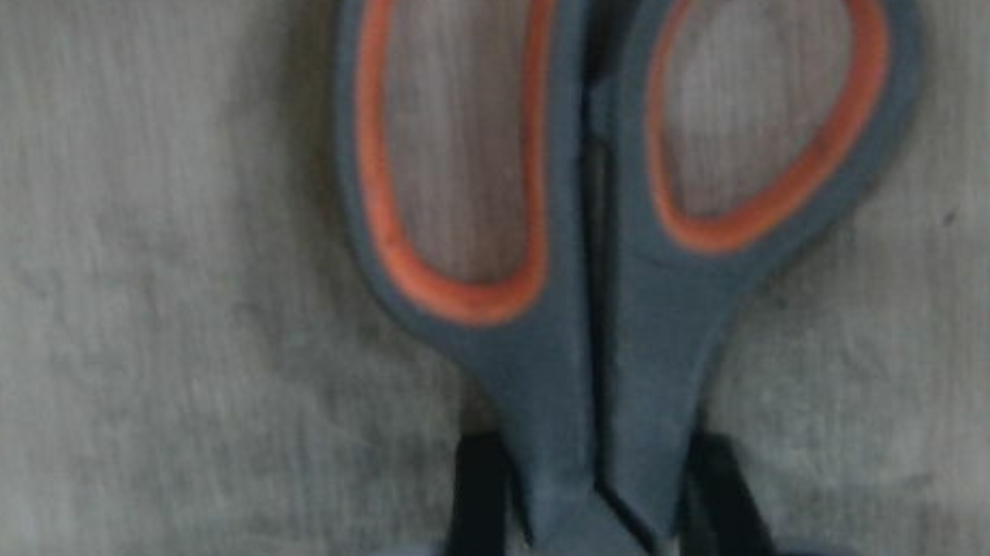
how much do we translate the arm in the plane perpendicular to the gripper's axis to target the handle near column 678, row 268
Answer in a sentence.
That's 10 mm to the right and 43 mm up.
